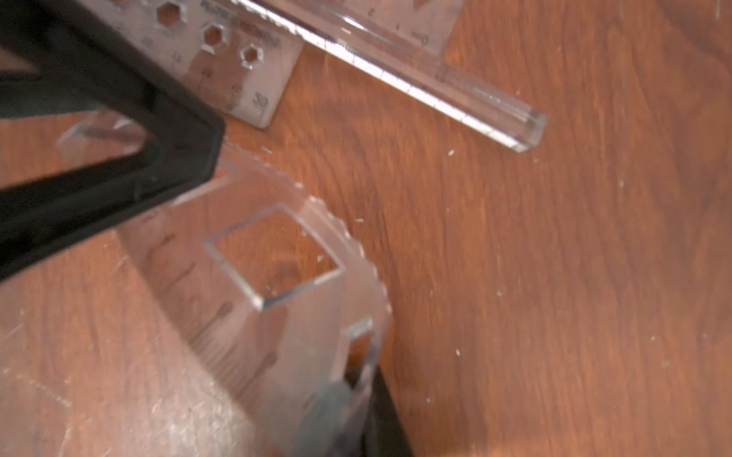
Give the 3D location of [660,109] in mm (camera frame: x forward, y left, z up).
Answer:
(113, -111, 42)

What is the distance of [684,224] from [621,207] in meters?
0.027

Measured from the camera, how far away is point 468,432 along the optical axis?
10.5 centimetres

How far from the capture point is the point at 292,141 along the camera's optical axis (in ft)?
0.314

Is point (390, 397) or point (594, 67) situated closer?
point (390, 397)

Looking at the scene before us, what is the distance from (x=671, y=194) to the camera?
114 mm

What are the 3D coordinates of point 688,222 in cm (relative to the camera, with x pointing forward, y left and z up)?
(11.6, -12.2, 0.2)

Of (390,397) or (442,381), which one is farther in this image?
(442,381)

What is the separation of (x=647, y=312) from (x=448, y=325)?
0.251 feet

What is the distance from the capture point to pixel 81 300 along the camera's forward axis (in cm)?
9.0

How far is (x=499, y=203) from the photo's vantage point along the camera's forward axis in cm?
10.6

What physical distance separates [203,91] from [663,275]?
6.85 inches

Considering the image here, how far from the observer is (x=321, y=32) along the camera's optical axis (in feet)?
0.314

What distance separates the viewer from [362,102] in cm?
9.9

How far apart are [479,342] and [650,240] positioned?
0.245 feet

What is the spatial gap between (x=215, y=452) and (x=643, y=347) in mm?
153

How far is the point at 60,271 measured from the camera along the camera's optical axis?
89 mm

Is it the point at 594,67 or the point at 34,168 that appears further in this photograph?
the point at 594,67

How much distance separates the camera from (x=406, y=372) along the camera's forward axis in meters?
0.102

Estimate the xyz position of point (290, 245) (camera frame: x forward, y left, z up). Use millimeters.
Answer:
(94, 24, -5)
